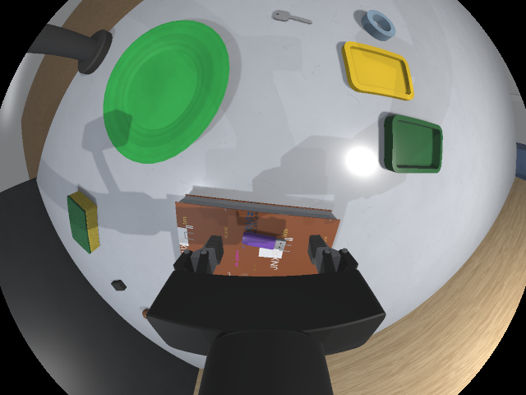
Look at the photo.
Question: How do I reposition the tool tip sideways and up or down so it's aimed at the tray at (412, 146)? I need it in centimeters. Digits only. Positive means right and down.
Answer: [21.3, -10.6]

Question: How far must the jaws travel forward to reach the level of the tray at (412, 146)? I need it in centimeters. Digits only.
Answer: 5.9

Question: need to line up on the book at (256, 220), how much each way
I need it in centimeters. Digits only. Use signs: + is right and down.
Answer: [-1.0, -0.9]

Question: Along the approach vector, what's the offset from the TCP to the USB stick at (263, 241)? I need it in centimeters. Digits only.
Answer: 2.6

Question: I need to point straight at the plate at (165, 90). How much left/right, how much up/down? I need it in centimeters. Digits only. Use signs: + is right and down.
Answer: [-12.3, -16.5]

